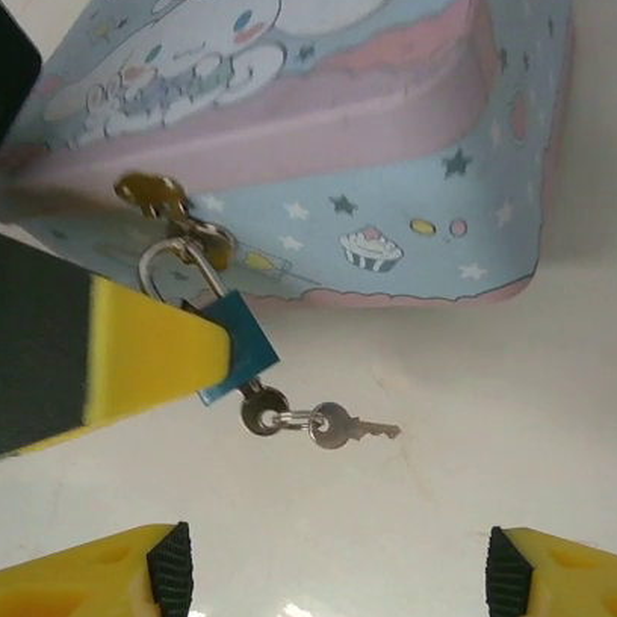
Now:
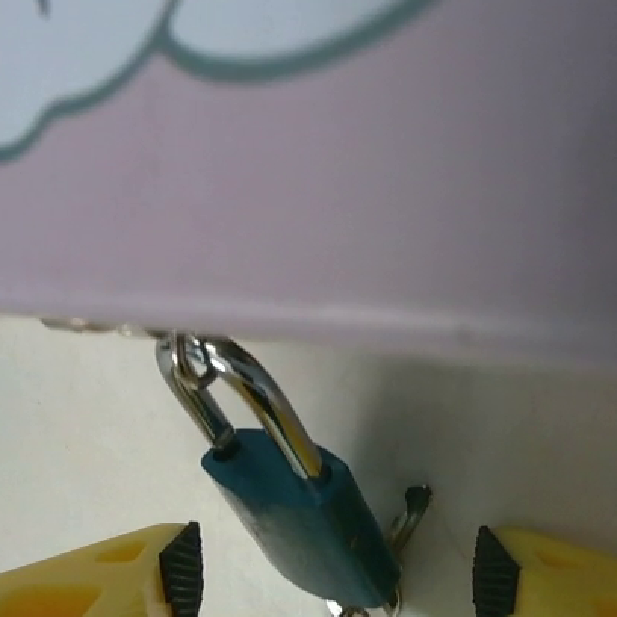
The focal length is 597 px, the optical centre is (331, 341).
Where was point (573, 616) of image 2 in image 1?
on the gripper
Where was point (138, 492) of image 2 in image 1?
[229, 406]
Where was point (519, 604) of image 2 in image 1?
on the gripper
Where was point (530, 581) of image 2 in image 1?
on the gripper
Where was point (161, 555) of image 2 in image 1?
on the gripper
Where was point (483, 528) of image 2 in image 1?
on the gripper
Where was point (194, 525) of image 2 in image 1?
on the gripper
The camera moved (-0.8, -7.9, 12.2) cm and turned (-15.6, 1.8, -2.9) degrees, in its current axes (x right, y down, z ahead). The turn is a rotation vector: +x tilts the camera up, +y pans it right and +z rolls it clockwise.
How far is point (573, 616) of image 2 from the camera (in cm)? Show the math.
In image 1: it moves with the camera, so can't triangulate
Estimated depth ≈ 6.6 cm
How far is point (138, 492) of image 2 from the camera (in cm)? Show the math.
In image 1: (229, 406)
Lens distortion: small
Without the rotation = (229, 406) rotated by (15.6, -1.8, 2.9) degrees = (209, 236)
Disparity in y = 236 − 492 = -256 px
Pixels from centre = 236 − 341 = -105 px
Depth = (focal length × move down − pixels from centre × move ahead) / disparity = (597 × (-7.9) − (-105) × 12.2) / (-256) = (-4716.3 − (-1281)) / (-256) = -3435.3 / (-256) = 13.4 cm
